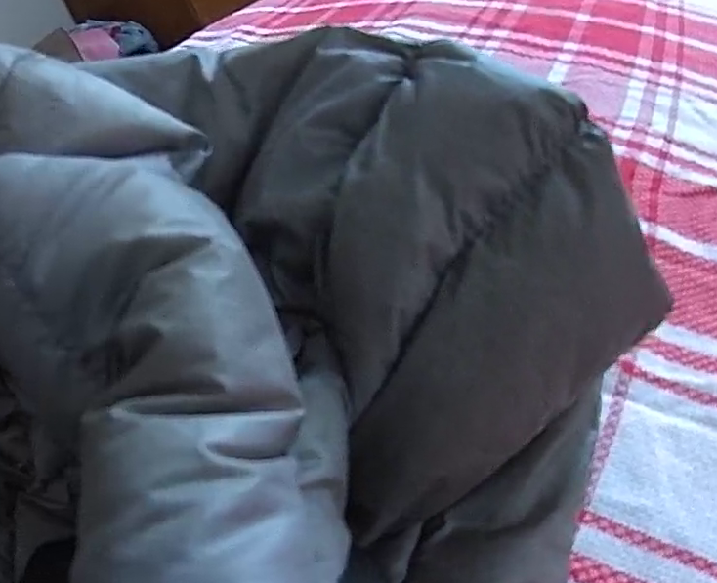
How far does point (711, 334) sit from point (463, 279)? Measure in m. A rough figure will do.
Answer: 0.11 meters
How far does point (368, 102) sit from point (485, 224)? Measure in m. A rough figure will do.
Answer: 0.04 meters
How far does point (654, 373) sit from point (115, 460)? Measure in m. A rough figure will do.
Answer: 0.15 meters
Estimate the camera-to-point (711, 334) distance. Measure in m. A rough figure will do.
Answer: 0.16 meters
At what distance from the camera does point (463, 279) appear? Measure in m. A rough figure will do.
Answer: 0.11 meters
